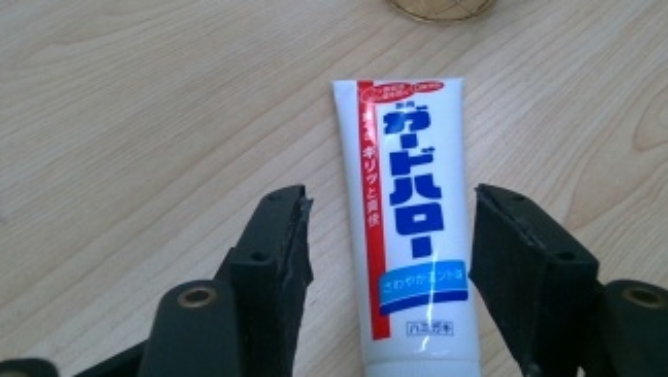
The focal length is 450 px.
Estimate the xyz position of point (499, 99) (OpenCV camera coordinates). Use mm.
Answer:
(81, -43, 216)

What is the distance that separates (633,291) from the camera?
0.223 ft

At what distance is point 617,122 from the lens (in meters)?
0.210

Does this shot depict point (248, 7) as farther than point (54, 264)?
Yes

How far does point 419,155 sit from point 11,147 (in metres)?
0.186

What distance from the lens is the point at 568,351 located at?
0.074 m

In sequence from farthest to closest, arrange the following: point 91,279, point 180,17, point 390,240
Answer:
point 180,17 → point 91,279 → point 390,240

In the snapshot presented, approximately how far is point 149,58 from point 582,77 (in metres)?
0.217

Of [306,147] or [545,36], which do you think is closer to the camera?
[306,147]

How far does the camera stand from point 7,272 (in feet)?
0.617

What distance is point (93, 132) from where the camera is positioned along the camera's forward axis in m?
0.212

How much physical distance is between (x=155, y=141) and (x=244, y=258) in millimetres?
154

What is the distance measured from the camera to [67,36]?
233 mm

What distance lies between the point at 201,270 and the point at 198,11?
0.138 metres

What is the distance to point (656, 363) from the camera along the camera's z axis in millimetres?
54

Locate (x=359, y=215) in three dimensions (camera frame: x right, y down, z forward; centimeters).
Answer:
(1.0, 1.0, 17.0)

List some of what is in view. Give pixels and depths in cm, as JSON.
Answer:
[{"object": "toothpaste tube", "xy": [413, 258], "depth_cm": 15.3}]

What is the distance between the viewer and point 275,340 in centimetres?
7.8
